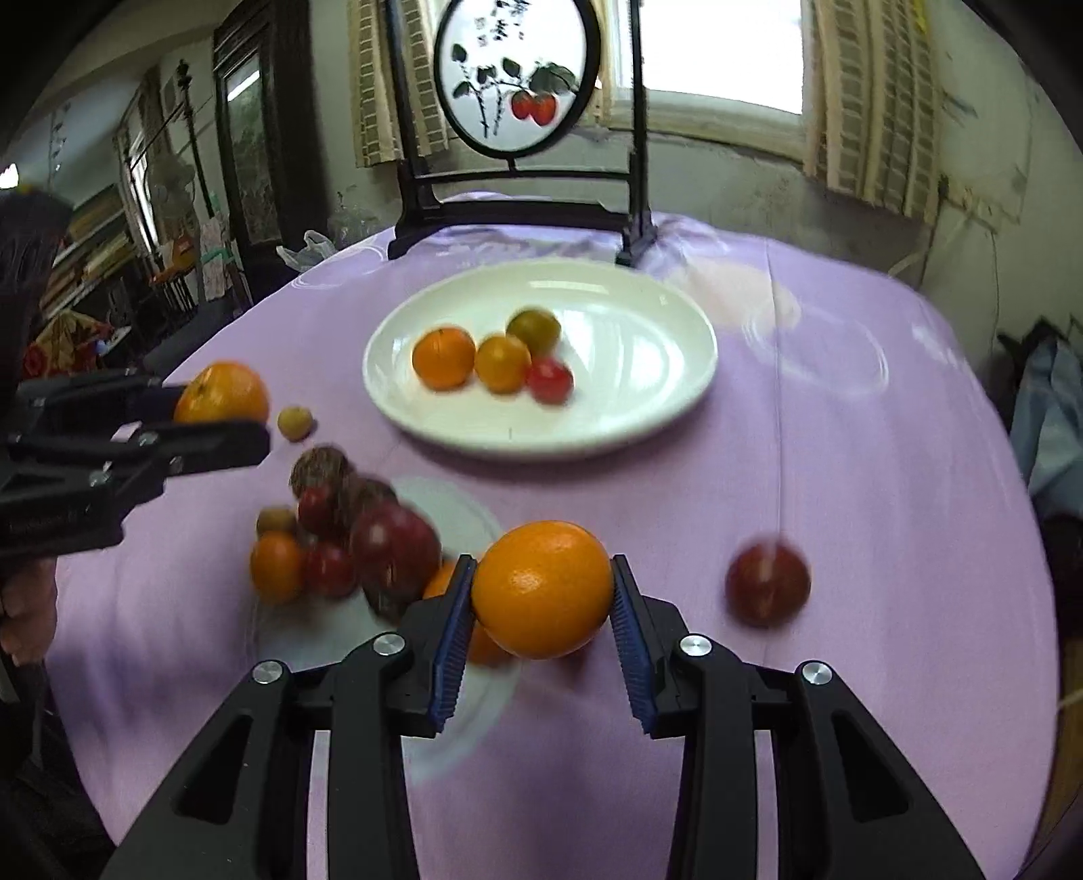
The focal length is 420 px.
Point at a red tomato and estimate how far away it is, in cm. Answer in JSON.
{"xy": [550, 380], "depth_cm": 25.3}
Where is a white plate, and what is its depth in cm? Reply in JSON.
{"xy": [637, 343], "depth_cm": 31.3}
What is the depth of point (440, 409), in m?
0.27
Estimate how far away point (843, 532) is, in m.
0.19
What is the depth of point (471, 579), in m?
0.11
